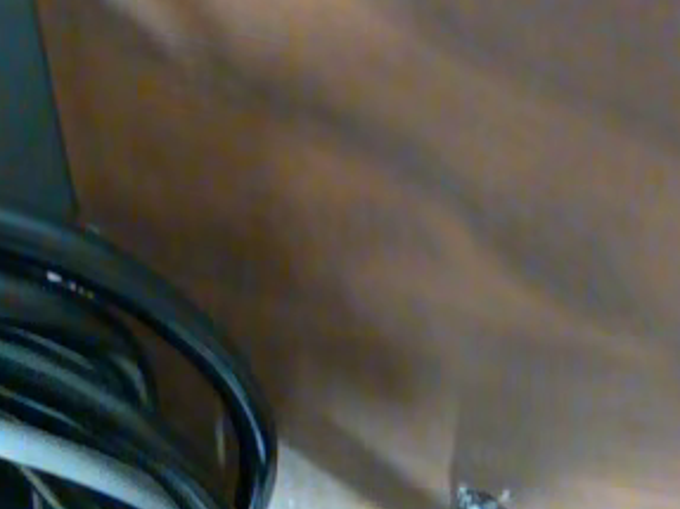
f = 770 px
In the real scene, the point at (266, 297) and the point at (330, 240) are separated by 0.01 m, point to point.
The depth of the point at (266, 297) is 0.09 m.
The distance between the lens and the point at (316, 370) is 0.09 m.
By my estimate, the point at (377, 249) is 0.09 m from the camera.
From where the picture was taken, the point at (264, 275) is about 0.09 m away.
